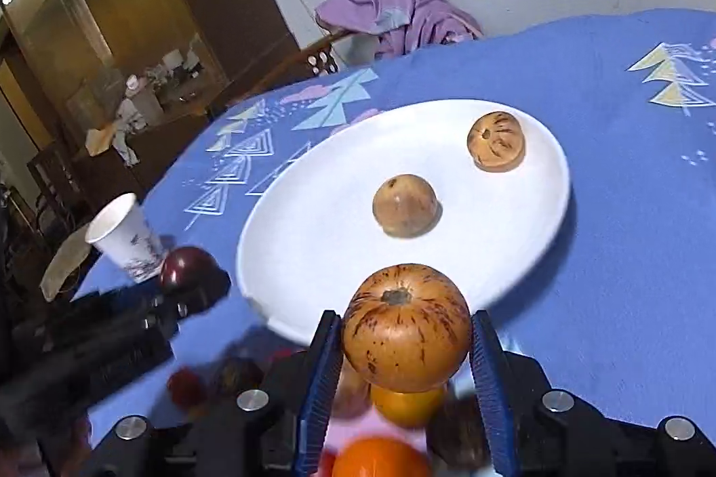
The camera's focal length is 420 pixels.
Sliding the paper cup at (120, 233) over to the speckled tan-orange fruit at (406, 334) would move it in the image in this vertical direction: down.
The answer for where the white plate at (312, 239) is vertically in the image relative to the dark fruit at (455, 438) is up.
The dark fruit at (455, 438), compared to the paper cup, appears on the right side in the image.
Taking the paper cup as reference, the white plate at (312, 239) appears on the right side in the photo.
the depth move for the white plate at (312, 239) to reach the speckled tan-orange fruit at (406, 334), relative to the camera, is closer
the white plate at (312, 239) is the destination; in depth from the camera, the dark fruit at (455, 438) goes farther
